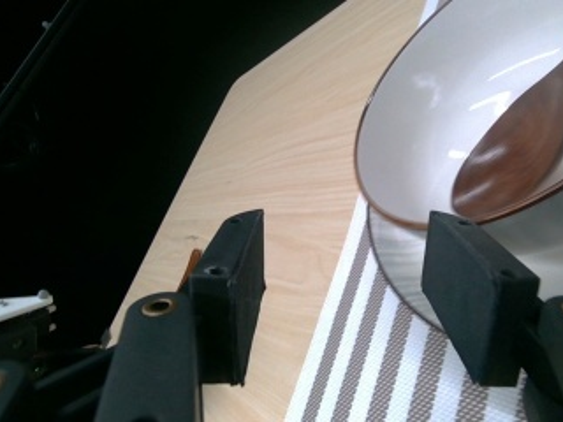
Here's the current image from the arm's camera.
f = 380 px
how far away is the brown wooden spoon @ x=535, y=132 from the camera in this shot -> 138 mm
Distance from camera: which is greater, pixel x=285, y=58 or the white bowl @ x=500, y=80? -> Pixel x=285, y=58
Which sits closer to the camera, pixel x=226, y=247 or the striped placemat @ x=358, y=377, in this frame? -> Pixel x=226, y=247
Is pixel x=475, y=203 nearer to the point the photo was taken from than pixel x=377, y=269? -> Yes
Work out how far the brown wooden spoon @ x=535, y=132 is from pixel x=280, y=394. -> 206 mm
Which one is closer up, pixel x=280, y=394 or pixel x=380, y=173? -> Pixel x=380, y=173
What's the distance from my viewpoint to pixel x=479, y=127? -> 169 mm
